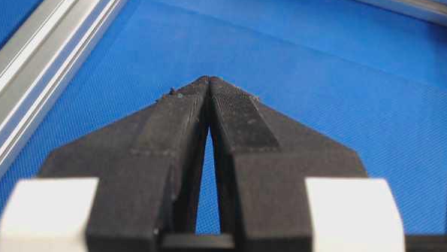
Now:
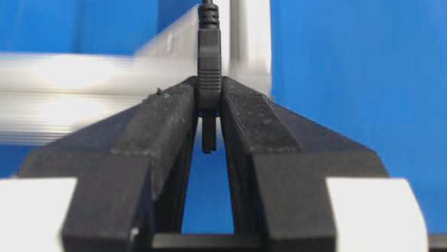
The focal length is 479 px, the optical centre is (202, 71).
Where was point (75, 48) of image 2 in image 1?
out of view
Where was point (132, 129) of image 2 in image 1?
on the gripper
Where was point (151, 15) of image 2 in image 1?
out of view
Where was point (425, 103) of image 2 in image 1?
out of view
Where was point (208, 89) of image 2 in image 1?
moved
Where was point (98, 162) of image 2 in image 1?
on the gripper
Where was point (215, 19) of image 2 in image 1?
out of view
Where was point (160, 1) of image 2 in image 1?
out of view
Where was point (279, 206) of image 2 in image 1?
on the gripper
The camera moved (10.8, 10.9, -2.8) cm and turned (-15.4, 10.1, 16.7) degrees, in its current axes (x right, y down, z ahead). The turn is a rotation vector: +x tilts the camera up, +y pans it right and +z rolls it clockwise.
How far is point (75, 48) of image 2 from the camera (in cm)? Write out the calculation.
Same point in image 1: out of view, so can't triangulate
Depth: about 23.3 cm
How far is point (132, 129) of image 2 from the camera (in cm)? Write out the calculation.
Same point in image 1: it moves with the camera, so can't triangulate
Depth: about 9.0 cm
